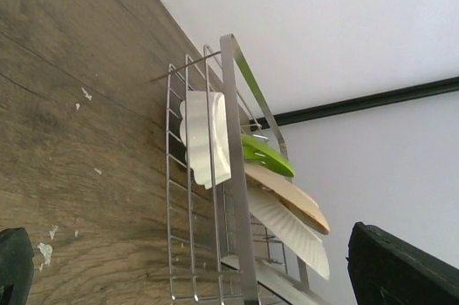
(1) how much do we shift the wrist sideways to center the fingers on the lime-green round plate seen at [256, 151]
Report lengths in millimeters. Roughly is fine. Leave out the unit. Use signs: + is right.
Solution: 105
(2) How far is the lime-green round plate seen at [256, 151] beyond where the jaws currently end, along the gripper axis? Report lengths in millimeters. Roughly is fine. Leave out the unit.
Solution: 387
